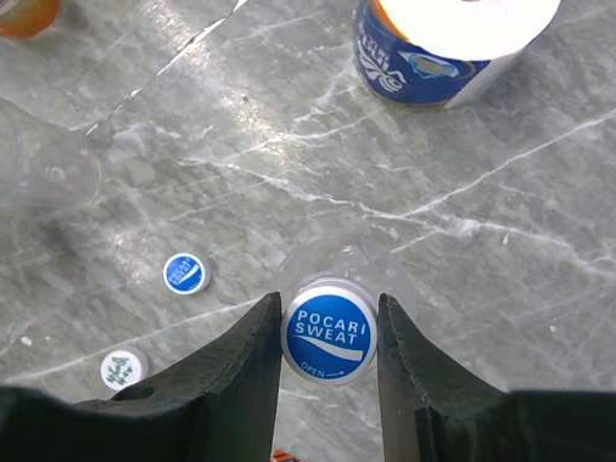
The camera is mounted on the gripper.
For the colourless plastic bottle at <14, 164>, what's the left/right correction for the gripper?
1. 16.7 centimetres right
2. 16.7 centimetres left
2.
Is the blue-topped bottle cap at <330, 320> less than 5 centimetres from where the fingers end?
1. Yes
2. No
1.
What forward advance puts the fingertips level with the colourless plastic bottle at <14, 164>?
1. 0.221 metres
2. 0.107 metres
2.
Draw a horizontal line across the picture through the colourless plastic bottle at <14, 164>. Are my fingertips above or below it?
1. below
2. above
1.
